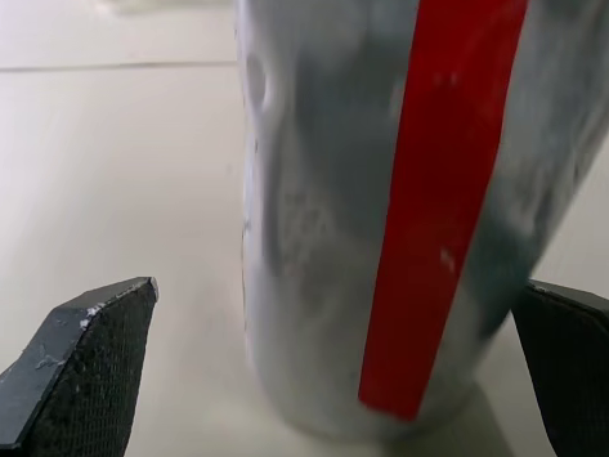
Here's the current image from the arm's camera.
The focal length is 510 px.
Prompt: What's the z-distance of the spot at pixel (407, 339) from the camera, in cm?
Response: 7.5 cm

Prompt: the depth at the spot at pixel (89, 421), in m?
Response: 0.067 m

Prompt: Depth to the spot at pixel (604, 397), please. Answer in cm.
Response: 7.2 cm

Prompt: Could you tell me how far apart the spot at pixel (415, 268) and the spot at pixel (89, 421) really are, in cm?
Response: 4.9 cm

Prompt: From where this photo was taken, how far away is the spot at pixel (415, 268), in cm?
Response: 6.7 cm

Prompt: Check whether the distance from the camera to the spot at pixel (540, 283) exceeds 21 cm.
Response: no

